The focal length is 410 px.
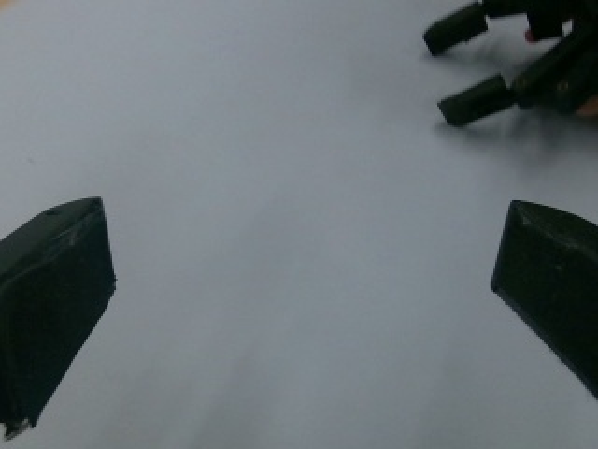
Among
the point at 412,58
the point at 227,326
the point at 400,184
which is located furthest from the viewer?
the point at 412,58

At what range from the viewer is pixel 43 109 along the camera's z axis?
10.40 inches

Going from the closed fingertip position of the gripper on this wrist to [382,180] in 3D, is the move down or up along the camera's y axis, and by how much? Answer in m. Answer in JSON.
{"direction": "up", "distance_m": 0.037}

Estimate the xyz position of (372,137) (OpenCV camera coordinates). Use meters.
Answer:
(0.052, -0.061, 0.290)

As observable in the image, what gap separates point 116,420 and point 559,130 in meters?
0.34

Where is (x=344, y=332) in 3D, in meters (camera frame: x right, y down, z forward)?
(0.024, 0.057, 0.217)

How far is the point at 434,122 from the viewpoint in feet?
0.98

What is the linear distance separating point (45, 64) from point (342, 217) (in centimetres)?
24.2

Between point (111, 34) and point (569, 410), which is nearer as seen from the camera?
point (569, 410)

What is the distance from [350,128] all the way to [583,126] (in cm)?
17.4

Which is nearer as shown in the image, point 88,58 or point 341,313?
point 341,313

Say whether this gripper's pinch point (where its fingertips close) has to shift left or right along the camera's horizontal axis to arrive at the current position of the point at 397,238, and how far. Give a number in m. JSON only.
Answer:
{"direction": "right", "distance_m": 0.056}

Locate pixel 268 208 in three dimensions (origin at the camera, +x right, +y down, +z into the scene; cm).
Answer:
(-1.9, -1.0, 24.8)

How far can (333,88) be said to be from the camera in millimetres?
309

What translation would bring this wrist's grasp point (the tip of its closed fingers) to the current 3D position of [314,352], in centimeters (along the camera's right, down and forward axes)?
(0.5, 5.9, 9.6)

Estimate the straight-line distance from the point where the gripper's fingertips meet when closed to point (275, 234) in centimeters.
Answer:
12.8

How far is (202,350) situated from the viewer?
20.3 cm

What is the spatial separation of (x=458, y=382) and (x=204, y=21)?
31.6cm

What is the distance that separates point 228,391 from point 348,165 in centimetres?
15.9

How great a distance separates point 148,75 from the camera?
0.29 meters

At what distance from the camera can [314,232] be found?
0.24 m

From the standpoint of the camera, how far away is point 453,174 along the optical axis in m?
0.28

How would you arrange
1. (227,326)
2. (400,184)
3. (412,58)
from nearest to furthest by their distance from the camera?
(227,326) → (400,184) → (412,58)

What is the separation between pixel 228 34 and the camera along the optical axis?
1.061ft

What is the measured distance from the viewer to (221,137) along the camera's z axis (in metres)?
0.27

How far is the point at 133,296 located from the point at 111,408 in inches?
2.17

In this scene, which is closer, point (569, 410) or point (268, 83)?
point (569, 410)
